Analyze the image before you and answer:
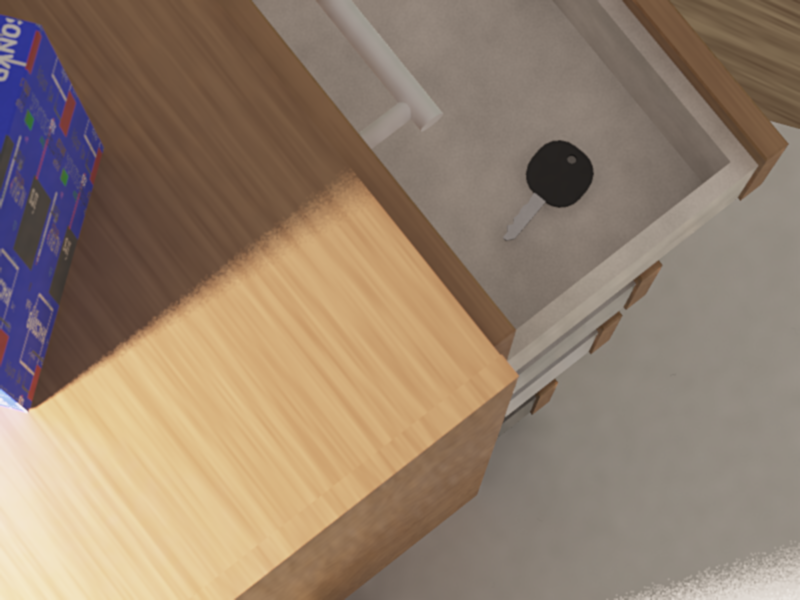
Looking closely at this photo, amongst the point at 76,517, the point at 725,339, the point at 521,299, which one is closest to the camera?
the point at 76,517

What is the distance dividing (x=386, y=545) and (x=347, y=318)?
0.322 m

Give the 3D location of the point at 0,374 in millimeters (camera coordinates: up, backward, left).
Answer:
(-24, -816, 131)

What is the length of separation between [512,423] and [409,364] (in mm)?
448

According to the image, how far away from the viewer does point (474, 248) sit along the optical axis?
3.547 feet

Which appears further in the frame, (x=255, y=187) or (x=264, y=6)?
(x=264, y=6)

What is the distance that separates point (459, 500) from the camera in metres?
1.286

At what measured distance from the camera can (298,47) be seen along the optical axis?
1096 millimetres

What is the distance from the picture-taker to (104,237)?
0.897 meters

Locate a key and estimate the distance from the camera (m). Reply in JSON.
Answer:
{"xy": [553, 181], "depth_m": 1.083}

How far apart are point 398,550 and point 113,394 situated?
0.432m

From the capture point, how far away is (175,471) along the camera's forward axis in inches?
34.75

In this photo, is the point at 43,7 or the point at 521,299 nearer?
the point at 43,7

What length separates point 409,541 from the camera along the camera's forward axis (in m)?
1.294

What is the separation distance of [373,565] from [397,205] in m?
0.388

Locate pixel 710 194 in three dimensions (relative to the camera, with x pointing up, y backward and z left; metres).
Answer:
(0.043, -1.021, -0.127)

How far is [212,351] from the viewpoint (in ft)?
2.920

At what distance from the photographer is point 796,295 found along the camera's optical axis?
1.372 metres
